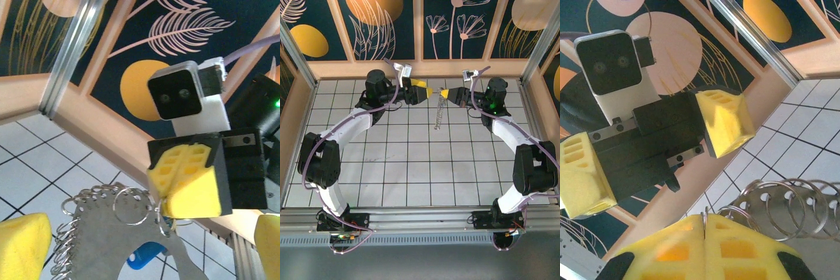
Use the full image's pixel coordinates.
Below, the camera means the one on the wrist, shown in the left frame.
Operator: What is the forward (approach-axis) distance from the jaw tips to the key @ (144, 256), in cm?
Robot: Approx. 3.6 centimetres.
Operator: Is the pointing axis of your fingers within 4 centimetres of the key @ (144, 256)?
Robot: no
